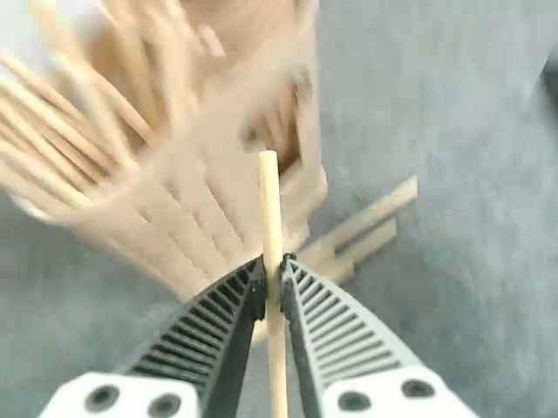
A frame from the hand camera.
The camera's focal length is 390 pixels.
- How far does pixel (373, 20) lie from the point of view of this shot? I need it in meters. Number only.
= 0.385
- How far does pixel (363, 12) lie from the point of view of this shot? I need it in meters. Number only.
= 0.392
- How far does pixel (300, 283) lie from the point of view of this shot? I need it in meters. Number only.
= 0.117
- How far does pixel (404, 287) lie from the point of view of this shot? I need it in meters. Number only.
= 0.267
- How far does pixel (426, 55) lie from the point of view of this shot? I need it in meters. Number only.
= 0.357
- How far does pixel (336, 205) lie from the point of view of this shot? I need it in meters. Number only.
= 0.302
